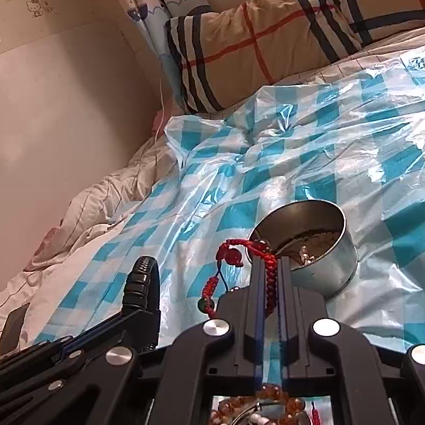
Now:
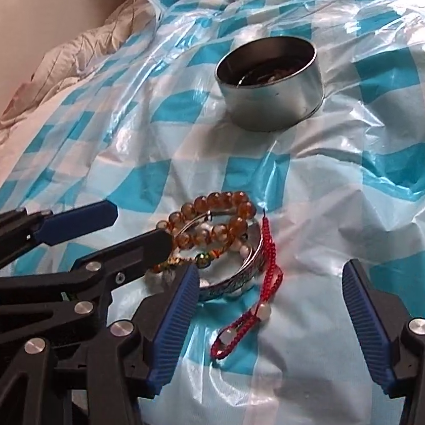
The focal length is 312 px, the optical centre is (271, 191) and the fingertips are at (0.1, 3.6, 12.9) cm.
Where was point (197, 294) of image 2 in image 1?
out of view
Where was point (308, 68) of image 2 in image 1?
[340, 241]
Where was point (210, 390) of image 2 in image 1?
out of view
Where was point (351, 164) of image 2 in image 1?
[394, 339]
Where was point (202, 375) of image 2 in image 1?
out of view
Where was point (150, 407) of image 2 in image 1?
out of view
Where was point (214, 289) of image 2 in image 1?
out of view
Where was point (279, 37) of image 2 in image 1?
[305, 200]
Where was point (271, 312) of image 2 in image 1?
out of view
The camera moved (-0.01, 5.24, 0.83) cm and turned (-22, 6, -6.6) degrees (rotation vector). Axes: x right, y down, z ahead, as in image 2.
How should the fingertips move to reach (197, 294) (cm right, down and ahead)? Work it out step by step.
In image 1: out of view, so can't triangulate
Depth by eye ~ 11.4 cm
Right of the camera ~ -2.9 cm
Down from the camera ~ 4.0 cm
From the fingertips = (right, down, depth) - fingertips = (-2.9, 4.0, 11.4) - (0.1, 3.6, 12.9) = (-3.0, 0.4, -1.5) cm
If I closed now, would that point be between the fingertips? maybe
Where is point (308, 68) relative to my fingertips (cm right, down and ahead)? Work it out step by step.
In image 1: (340, 241)
Lens distortion: too large to triangulate
Depth by eye ~ 24.7 cm
Right of the camera ~ 3.1 cm
Down from the camera ~ -10.4 cm
From the fingertips = (right, down, depth) - fingertips = (3.1, -10.4, 24.7) - (0.1, 3.6, 12.9) = (3.0, -14.0, 11.8) cm
If I closed now, would that point be between the fingertips? no
